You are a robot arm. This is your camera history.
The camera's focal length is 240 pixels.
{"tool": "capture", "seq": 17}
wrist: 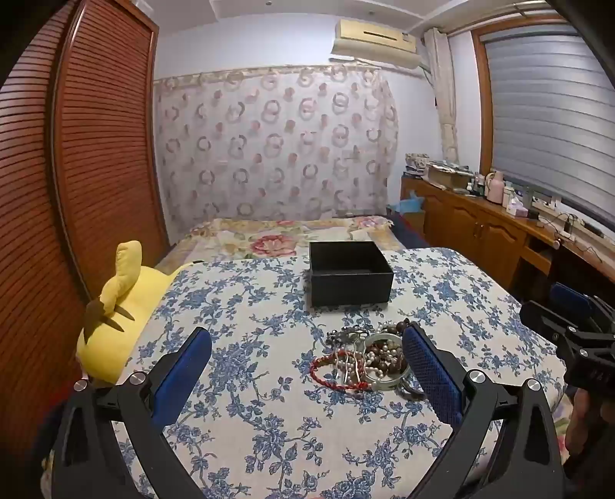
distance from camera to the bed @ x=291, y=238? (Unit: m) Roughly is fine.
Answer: 1.4 m.
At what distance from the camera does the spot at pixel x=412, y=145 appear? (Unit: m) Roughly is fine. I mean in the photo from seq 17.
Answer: 2.1 m.
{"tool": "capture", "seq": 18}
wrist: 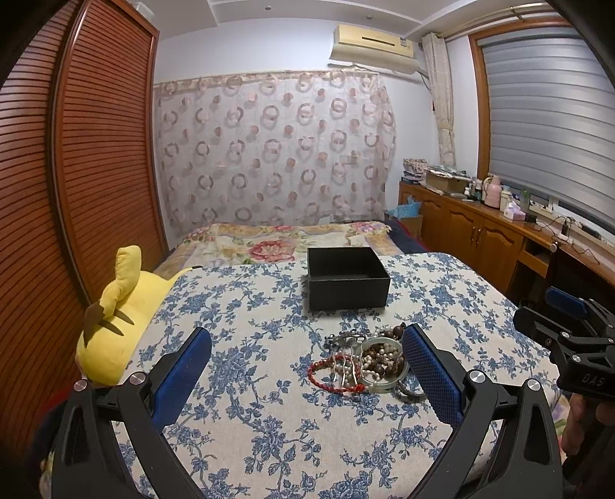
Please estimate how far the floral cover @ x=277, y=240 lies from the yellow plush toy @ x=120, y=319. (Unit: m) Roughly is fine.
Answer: 1.0 m.
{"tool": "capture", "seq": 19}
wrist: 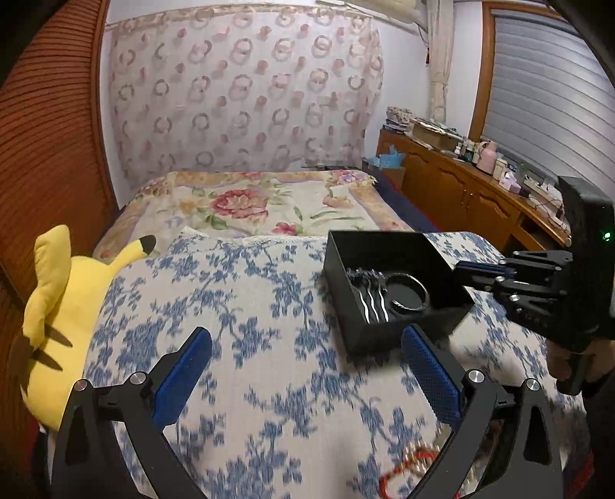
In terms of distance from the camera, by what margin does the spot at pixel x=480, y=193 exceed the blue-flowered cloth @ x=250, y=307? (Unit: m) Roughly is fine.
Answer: 0.9 m.
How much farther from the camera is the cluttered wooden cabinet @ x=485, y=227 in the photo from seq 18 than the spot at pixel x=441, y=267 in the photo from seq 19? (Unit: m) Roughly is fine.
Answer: 1.0 m.
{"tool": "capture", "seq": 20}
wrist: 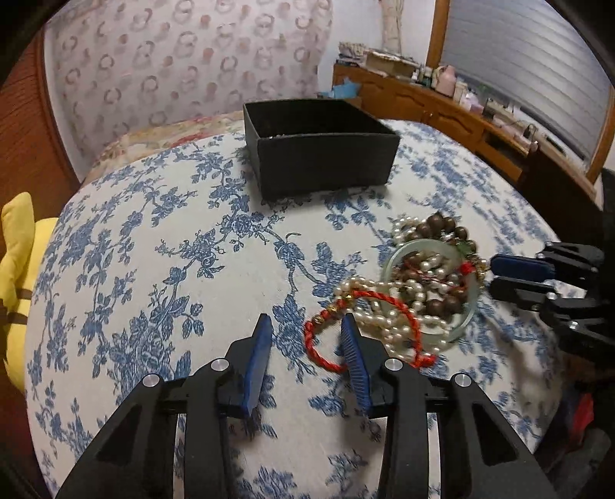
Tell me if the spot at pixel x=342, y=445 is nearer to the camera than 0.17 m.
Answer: Yes.
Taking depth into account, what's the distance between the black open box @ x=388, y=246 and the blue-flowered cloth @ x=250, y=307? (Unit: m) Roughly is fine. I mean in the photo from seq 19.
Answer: 0.2 m.
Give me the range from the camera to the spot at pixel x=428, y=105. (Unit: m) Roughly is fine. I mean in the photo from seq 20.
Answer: 1.1 m.
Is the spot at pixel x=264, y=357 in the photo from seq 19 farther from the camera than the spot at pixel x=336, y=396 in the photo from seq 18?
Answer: No.
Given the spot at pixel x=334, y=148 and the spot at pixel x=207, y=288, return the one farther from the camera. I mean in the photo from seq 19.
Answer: The spot at pixel x=334, y=148.
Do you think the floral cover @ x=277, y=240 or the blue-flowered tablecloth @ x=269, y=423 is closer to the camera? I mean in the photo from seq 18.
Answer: The blue-flowered tablecloth.
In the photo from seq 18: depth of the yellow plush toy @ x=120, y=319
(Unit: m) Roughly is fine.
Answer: 0.4 m.
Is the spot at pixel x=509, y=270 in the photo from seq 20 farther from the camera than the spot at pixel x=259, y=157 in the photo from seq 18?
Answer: No.
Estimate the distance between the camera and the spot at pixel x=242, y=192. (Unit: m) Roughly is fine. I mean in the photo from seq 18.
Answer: 2.1 m.
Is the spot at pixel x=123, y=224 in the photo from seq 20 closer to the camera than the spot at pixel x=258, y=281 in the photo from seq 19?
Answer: Yes.
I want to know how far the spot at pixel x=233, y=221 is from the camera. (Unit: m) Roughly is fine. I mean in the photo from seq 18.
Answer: 2.2 m.
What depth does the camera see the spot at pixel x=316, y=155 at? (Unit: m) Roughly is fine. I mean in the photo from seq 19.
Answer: 2.0 m.
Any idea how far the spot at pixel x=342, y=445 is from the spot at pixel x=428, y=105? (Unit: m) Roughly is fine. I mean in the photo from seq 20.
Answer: 1.7 m.
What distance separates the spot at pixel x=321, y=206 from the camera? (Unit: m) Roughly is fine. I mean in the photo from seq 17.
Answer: 2.3 m.
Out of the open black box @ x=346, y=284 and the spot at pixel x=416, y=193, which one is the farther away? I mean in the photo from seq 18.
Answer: The spot at pixel x=416, y=193.
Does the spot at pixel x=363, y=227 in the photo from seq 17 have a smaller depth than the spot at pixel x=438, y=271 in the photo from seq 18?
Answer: No.
